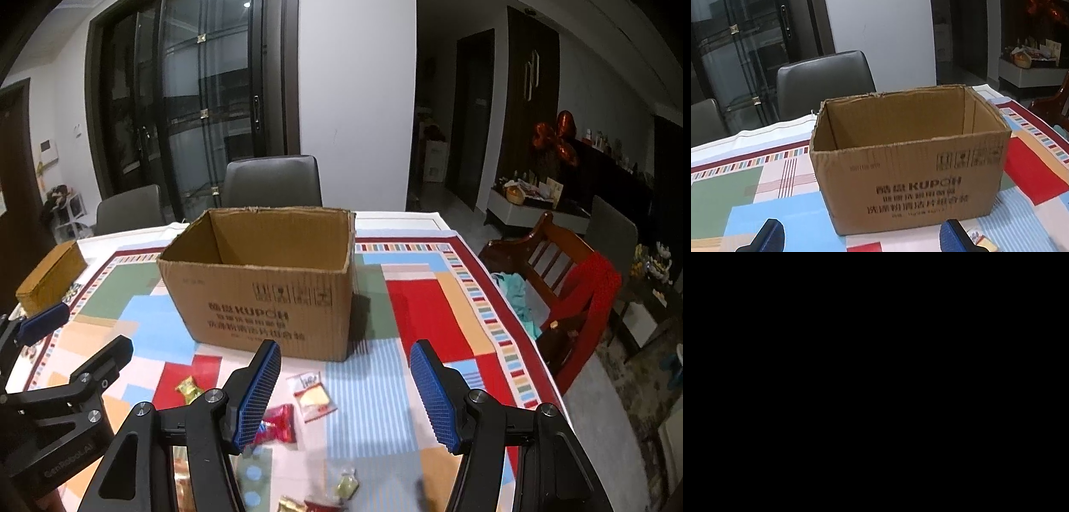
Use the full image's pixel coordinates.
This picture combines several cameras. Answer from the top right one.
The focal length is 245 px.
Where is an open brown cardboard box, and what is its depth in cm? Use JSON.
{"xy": [911, 174], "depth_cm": 26.8}
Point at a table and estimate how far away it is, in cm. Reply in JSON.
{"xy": [713, 165], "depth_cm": 57.6}
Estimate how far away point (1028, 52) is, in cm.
180.2
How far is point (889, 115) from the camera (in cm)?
38.3
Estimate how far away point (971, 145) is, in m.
0.244
